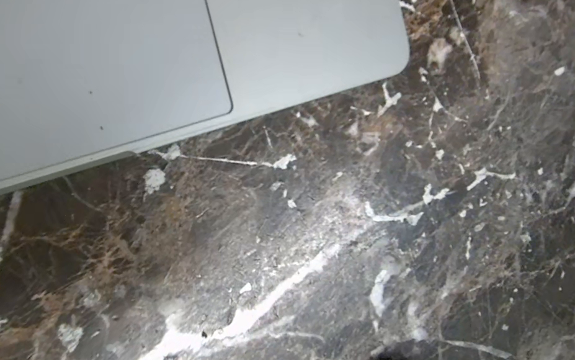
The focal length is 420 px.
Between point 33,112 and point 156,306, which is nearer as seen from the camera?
point 33,112

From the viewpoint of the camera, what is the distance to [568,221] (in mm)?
259

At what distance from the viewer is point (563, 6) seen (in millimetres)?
251

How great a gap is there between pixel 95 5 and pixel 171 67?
0.033 m

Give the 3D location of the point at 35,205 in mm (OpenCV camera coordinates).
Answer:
(-91, 8, 135)

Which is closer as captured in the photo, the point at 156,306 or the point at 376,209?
the point at 156,306

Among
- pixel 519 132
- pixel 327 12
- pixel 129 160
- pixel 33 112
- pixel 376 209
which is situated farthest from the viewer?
pixel 519 132

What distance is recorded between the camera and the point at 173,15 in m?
0.147

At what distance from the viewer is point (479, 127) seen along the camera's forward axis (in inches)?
8.99

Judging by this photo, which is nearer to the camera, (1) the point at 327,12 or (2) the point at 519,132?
(1) the point at 327,12

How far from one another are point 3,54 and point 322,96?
120mm

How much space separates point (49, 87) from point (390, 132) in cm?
14.7

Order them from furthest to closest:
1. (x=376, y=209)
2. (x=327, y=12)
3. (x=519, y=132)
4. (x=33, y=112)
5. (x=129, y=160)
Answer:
(x=519, y=132) → (x=376, y=209) → (x=327, y=12) → (x=129, y=160) → (x=33, y=112)

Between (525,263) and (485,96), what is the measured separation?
0.275 feet

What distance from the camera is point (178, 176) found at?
15.9 centimetres

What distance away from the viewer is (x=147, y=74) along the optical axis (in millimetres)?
144

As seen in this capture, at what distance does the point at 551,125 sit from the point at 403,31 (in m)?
0.108

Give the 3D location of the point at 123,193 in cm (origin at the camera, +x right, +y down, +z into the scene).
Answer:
(-6.3, 0.5, 14.9)

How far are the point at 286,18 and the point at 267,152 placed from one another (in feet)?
0.164

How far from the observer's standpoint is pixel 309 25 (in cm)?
17.2

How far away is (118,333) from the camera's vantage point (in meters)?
0.150

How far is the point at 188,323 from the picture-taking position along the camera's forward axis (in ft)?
0.535

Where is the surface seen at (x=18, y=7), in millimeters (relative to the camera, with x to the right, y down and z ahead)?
(-90, -54, 123)
